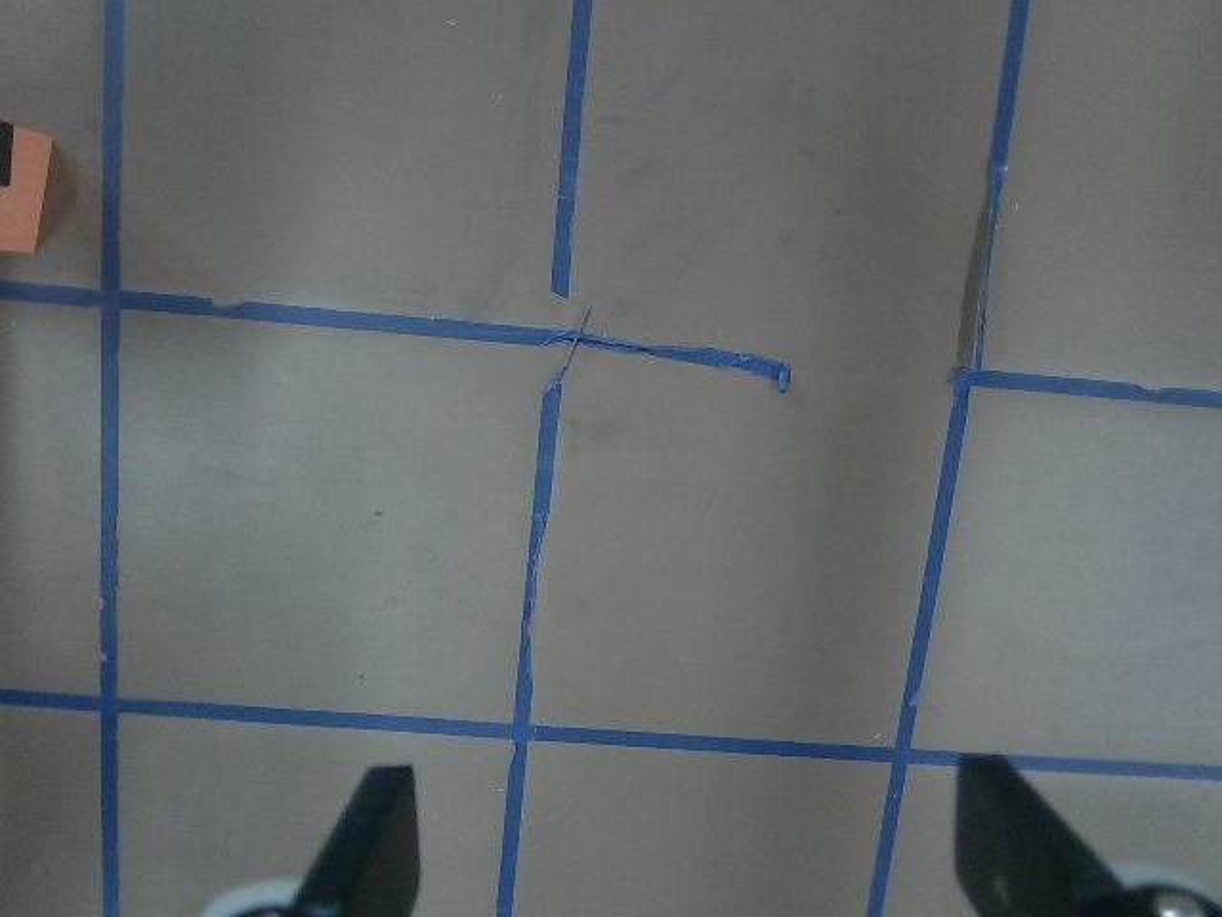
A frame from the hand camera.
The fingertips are 35.9 centimeters off the work surface.
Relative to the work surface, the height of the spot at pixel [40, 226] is 0.0 centimeters.
